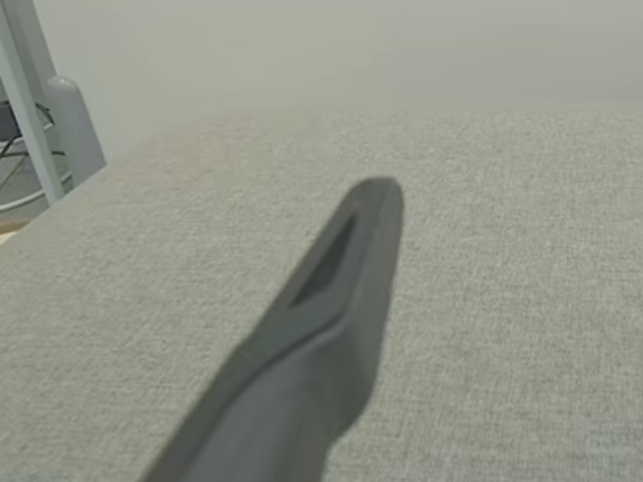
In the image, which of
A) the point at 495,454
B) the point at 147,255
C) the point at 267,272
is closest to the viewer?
the point at 495,454

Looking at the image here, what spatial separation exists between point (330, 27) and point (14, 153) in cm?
82.6

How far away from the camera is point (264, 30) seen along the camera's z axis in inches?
34.62

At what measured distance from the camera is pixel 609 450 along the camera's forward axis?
0.773 feet

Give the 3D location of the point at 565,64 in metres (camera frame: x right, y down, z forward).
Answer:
(0.243, -0.180, 0.754)

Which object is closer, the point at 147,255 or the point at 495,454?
the point at 495,454

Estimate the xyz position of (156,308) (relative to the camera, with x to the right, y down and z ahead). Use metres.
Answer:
(-0.064, 0.027, 0.356)

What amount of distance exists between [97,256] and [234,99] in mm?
565

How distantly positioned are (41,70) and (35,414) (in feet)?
2.663

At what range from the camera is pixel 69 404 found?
318 millimetres

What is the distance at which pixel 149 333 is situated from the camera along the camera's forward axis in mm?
342

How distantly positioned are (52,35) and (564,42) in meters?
0.604

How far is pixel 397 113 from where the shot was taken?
48.6cm

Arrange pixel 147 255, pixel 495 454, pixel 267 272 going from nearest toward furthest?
pixel 495 454
pixel 267 272
pixel 147 255

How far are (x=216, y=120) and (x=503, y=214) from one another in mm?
262

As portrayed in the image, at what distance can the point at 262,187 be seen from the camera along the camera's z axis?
43.4 centimetres

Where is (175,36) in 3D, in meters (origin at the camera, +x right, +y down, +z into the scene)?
(-0.160, -0.232, 0.933)

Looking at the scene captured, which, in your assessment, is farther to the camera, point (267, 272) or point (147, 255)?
point (147, 255)

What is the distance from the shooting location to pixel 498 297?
309mm

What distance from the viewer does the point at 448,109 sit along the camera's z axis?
0.478 m

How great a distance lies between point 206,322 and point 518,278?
125 mm

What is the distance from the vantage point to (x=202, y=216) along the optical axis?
0.419 m
